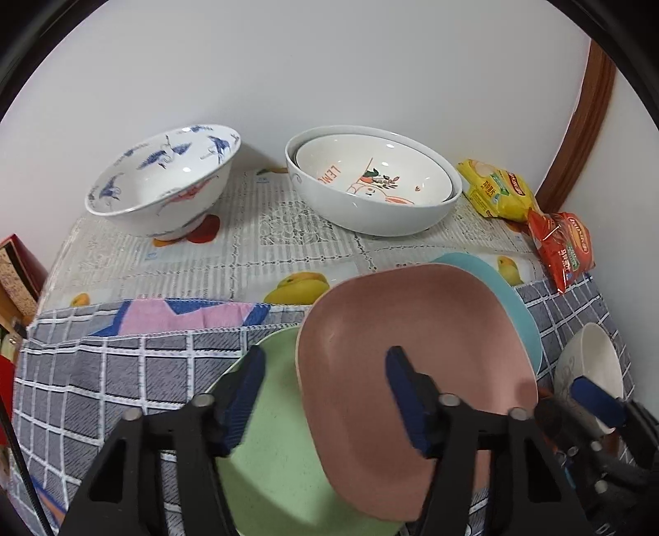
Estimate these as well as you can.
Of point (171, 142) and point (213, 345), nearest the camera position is point (213, 345).
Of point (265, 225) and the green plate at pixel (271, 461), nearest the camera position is the green plate at pixel (271, 461).
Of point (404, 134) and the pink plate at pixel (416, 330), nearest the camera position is the pink plate at pixel (416, 330).
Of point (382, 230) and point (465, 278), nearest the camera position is point (465, 278).
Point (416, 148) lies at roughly 29.0 cm from the camera.
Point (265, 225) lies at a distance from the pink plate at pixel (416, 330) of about 18.5 cm.
